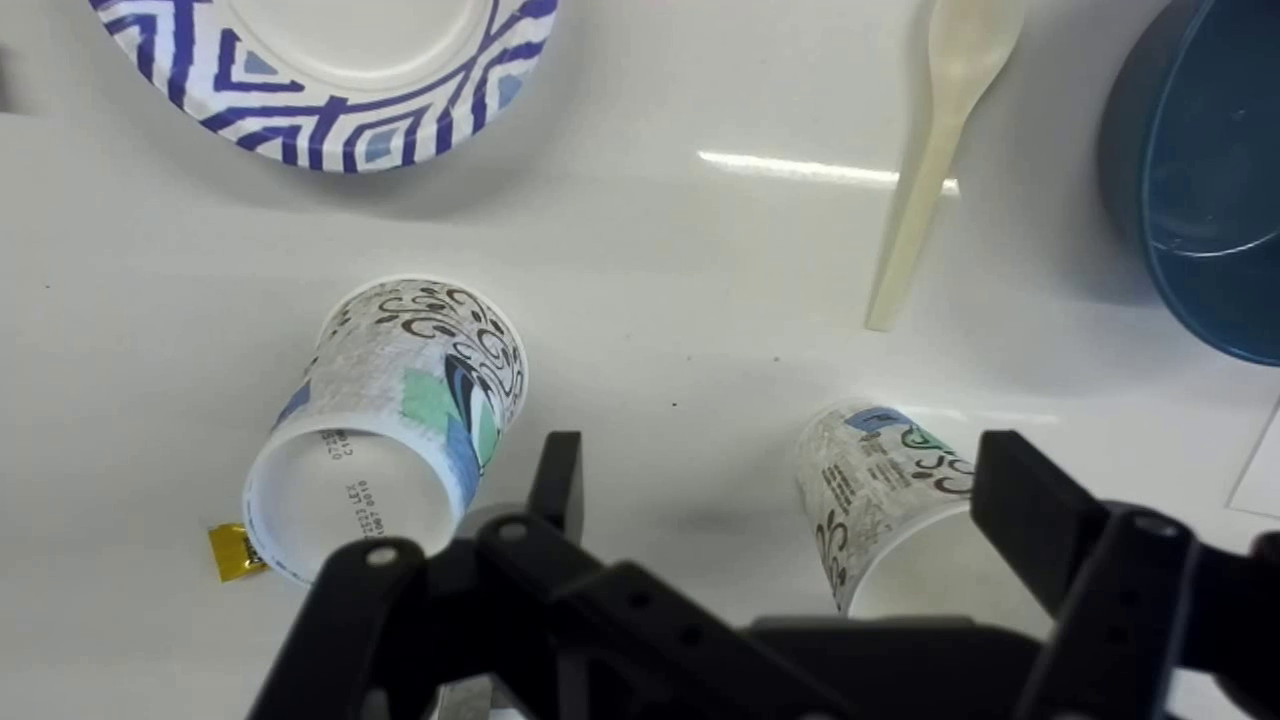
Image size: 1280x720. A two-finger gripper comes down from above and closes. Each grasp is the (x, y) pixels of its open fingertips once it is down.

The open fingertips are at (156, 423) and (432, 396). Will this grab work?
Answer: No

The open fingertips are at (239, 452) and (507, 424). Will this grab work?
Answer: Yes

